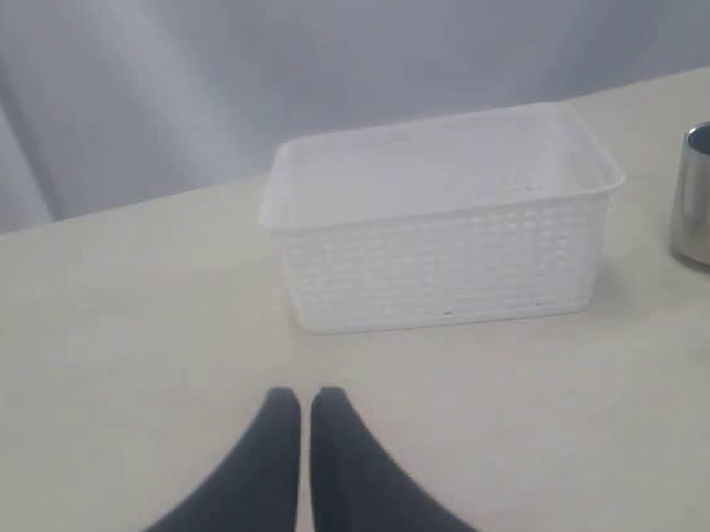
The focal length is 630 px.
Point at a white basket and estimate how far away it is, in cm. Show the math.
Pixel: (438, 230)
Endpoints: (276, 241), (611, 201)
Span in the image = √((611 − 276)² + (241 − 201)²) = 337 px
Actual span ≈ 19.5 cm
Depth = focal length × actual span / span in the image = 630 × 19.5 / 337 = 36.5 cm
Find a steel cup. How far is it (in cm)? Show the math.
Pixel: (699, 194)
Endpoints: (694, 126), (694, 266)
Span in the image = 266 − 126 = 140 px
Actual span ≈ 9.1 cm
Depth = focal length × actual span / span in the image = 630 × 9.1 / 140 = 41.0 cm
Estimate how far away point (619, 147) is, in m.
0.588
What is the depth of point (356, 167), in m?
0.501
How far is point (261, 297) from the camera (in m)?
0.486
